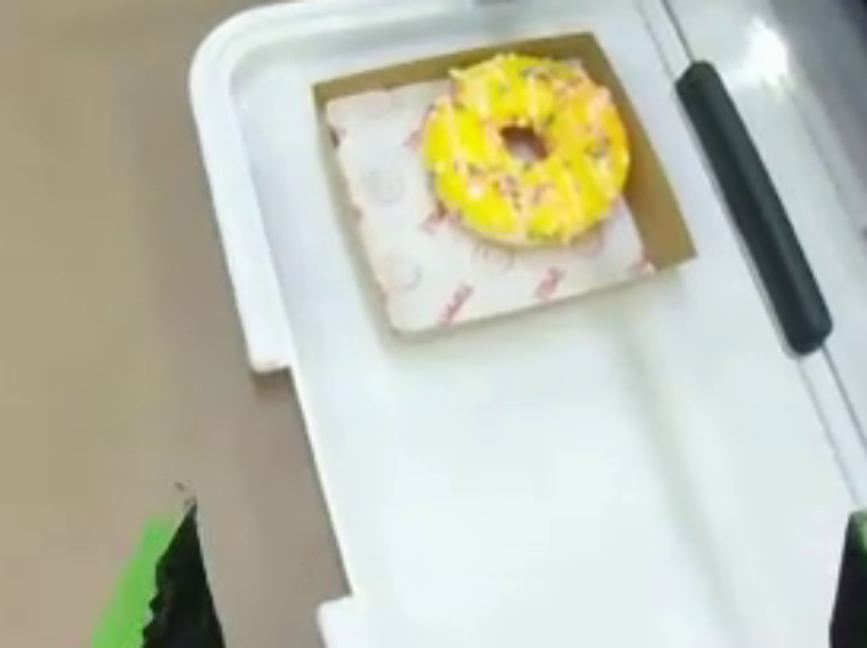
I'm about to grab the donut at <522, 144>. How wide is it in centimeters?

9.4 centimeters

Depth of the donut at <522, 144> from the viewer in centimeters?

53.3 centimeters

